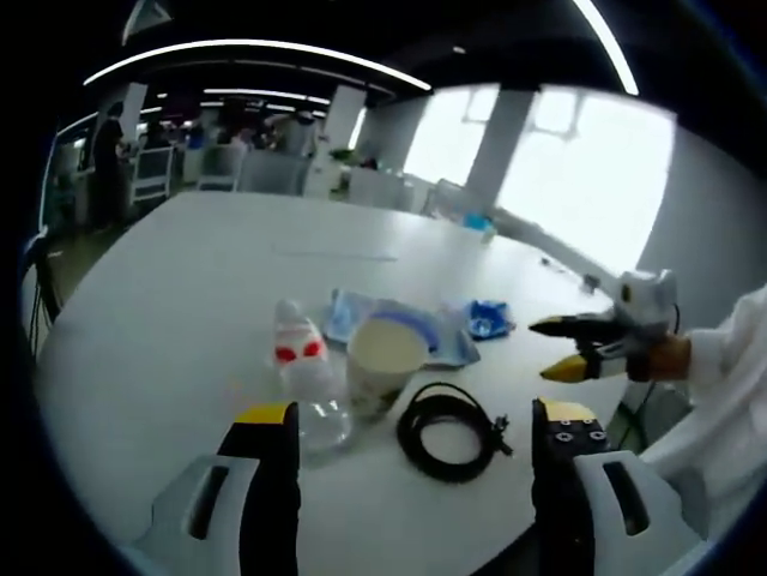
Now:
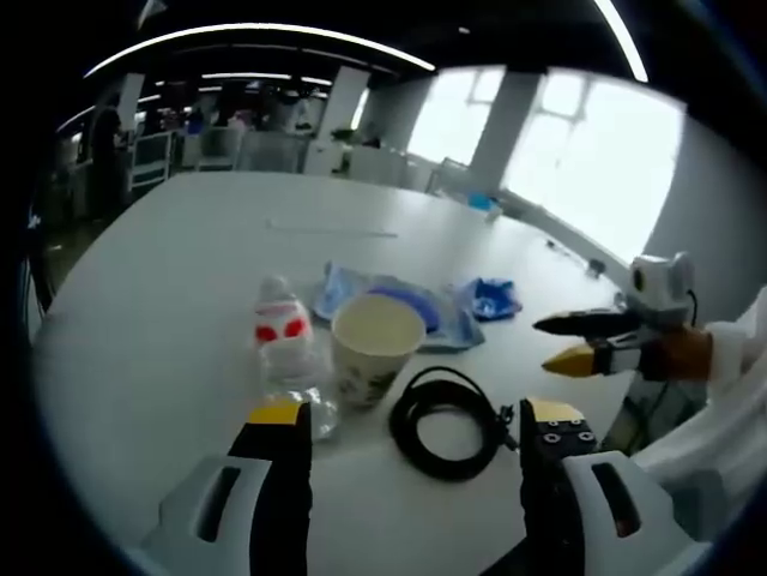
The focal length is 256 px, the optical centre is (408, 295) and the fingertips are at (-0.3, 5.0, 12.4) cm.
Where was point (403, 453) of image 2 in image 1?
[409, 458]
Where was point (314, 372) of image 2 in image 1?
[330, 387]
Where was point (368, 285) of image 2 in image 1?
[372, 308]
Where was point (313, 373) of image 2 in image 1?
[329, 388]
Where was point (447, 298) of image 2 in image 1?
[445, 319]
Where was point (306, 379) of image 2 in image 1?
[324, 393]
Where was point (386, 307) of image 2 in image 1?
[392, 329]
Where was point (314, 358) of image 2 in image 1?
[329, 375]
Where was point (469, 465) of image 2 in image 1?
[468, 468]
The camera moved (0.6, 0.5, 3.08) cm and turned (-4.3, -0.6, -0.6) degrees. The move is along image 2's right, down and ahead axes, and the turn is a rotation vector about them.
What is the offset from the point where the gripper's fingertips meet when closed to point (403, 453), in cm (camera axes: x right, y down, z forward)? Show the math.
Same point in image 1: (409, 458)
Lens distortion: too large to triangulate
Depth ≈ 18.3 cm
Right of the camera ≈ -0.4 cm
Down from the camera ≈ 13.0 cm
Offset = (right, down, depth) − fingertips = (-0.4, 13.0, 18.3) − (-0.3, 5.0, 12.4) = (-0.1, 8.0, 5.9) cm
If I closed now, would that point be between the fingertips? no
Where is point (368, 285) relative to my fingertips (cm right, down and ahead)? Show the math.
Same point in image 1: (372, 308)
Lens distortion: small
Without the rotation = (372, 308) rotated by (4.3, 0.6, 0.6) degrees = (375, 288)
Parallax in x = 375 − 368 = 7 px, too small to triangulate
Depth ≈ 35.3 cm
Right of the camera = (x − centre x) × depth ÷ focal length = (368 − 408) × 35.3 ÷ 256 = -5.5 cm
Down from the camera = (y − centre y) × depth ÷ focal length = (285 − 295) × 35.3 ÷ 256 = -1.4 cm
Offset = (right, down, depth) − fingertips = (-5.5, -1.4, 35.3) − (-0.3, 5.0, 12.4) = (-5.2, -6.4, 22.9) cm
If I closed now, would that point be between the fingertips? no
